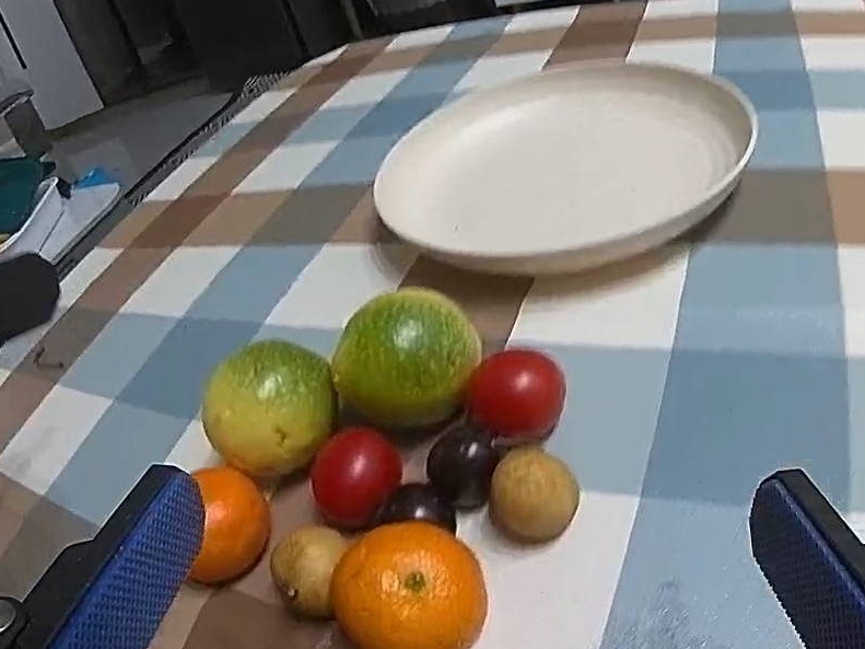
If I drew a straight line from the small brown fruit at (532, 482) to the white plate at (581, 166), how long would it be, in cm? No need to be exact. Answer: about 21 centimeters
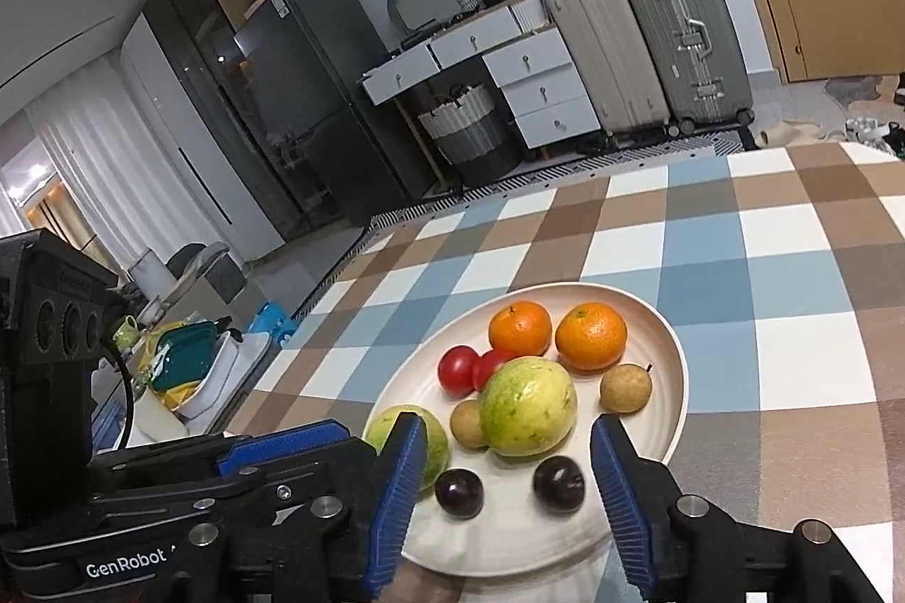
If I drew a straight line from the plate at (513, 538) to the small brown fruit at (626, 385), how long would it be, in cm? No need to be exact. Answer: about 10 centimeters
